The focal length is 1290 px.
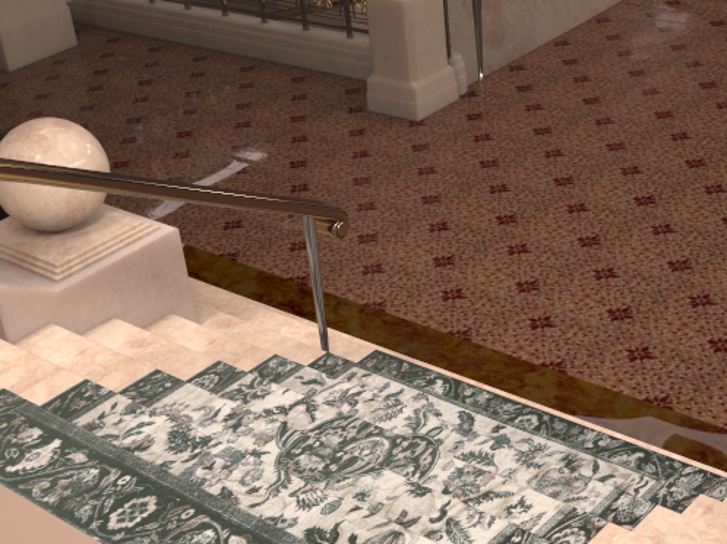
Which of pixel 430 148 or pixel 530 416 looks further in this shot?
pixel 430 148

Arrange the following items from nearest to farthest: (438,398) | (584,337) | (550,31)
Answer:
(438,398), (584,337), (550,31)

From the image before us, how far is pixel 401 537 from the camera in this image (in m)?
3.66

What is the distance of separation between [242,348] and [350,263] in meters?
1.65

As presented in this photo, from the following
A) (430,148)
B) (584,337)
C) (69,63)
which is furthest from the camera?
(69,63)

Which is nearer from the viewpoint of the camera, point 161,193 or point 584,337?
point 161,193

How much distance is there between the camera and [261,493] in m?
3.91

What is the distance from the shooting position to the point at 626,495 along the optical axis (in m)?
4.31

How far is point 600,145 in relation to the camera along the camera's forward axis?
26.3 feet

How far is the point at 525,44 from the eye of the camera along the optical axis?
1372cm

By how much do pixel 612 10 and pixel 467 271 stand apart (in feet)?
14.0

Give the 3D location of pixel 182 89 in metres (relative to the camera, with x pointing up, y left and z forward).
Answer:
(1.34, 1.35, 9.71)

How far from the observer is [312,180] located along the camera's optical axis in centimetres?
800

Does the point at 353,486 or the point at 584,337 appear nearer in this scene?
the point at 353,486

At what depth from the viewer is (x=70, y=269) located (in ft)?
17.7

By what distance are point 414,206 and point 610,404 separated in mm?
2304

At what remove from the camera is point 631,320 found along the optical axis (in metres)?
6.15

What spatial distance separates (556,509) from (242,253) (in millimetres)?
3509

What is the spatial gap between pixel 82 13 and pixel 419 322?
6.30 m

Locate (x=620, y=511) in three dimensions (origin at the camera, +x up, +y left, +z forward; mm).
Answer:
(-795, -856, 4237)

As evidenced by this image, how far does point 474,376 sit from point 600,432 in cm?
87

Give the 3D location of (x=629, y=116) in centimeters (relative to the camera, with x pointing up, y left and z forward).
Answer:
(99, -170, 836)

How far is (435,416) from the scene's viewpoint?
5.10m
